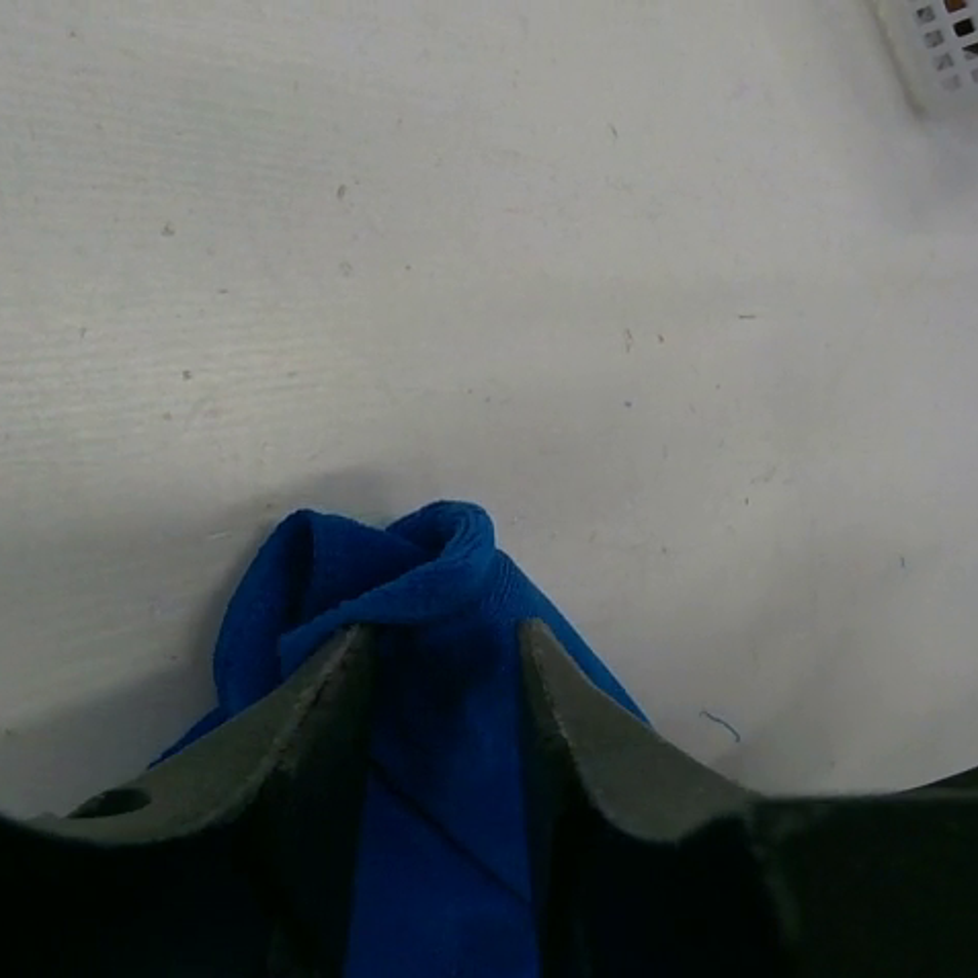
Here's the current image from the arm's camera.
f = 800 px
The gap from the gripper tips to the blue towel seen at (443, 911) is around 3.0 inches.
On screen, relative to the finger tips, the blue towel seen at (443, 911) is lower.
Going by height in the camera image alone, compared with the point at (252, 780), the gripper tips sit higher.
